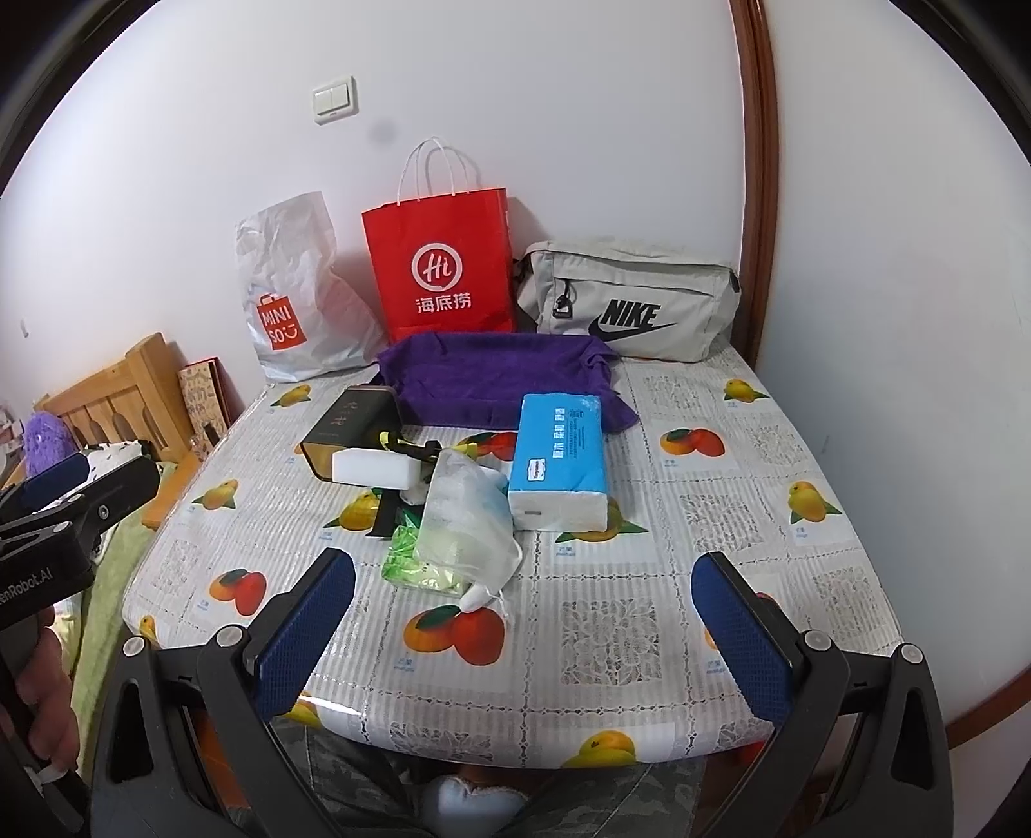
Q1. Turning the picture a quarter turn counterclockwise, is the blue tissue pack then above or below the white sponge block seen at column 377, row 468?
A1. above

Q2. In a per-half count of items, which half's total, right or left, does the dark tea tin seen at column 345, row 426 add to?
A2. left

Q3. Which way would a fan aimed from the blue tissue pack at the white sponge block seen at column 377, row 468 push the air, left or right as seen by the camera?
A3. left

